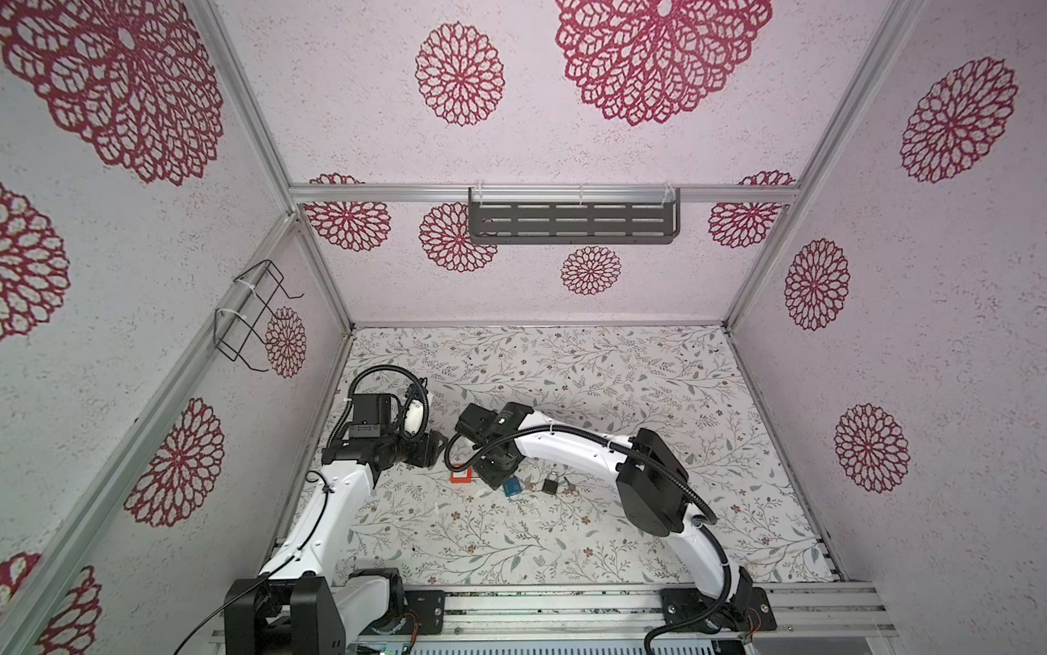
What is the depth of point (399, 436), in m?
0.722
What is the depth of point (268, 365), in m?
0.906
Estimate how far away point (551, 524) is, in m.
0.864
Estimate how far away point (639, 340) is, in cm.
120.3
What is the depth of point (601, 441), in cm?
57.4
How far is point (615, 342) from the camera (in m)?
1.200
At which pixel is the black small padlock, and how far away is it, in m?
(551, 487), 0.915 m
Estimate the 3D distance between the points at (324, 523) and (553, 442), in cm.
31.5
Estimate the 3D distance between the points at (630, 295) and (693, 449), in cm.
48.1
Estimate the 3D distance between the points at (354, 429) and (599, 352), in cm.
73.1
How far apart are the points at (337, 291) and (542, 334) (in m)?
0.607
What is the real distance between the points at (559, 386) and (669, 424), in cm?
29.5
